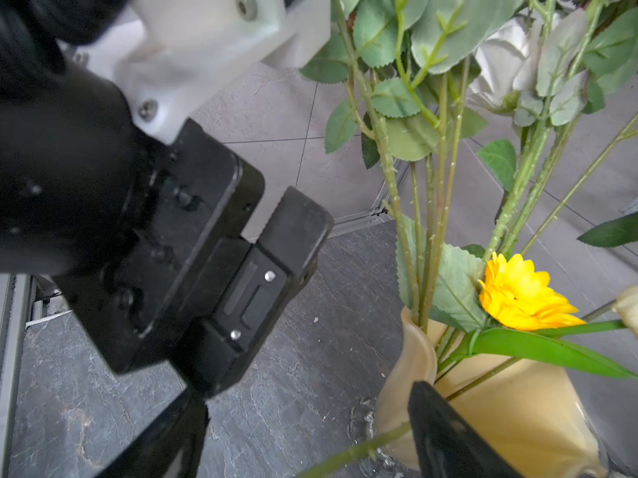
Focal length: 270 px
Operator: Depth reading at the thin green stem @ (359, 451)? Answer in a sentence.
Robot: Judging by eye, the thin green stem @ (359, 451) is 339 mm from the camera.
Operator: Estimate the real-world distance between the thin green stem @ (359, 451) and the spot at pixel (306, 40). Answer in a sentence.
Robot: A string stretched from the thin green stem @ (359, 451) to the spot at pixel (306, 40) would measure 404 mm.
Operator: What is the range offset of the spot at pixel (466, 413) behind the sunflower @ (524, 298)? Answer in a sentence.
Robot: In this image, the spot at pixel (466, 413) is behind the sunflower @ (524, 298) by roughly 64 mm.
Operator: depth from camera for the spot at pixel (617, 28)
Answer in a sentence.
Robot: Looking through the camera, the spot at pixel (617, 28) is about 155 mm away.
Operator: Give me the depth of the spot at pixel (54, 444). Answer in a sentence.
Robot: Judging by eye, the spot at pixel (54, 444) is 280 mm from the camera.
